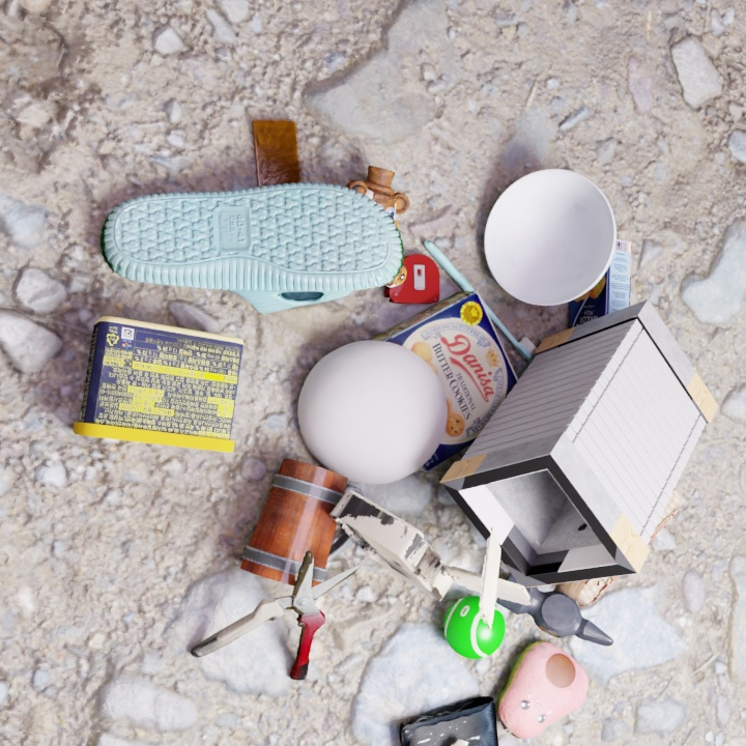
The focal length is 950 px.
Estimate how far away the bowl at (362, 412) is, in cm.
93.5
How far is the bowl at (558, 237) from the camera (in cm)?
103.1
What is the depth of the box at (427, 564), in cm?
90.8
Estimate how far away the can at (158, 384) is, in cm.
86.2
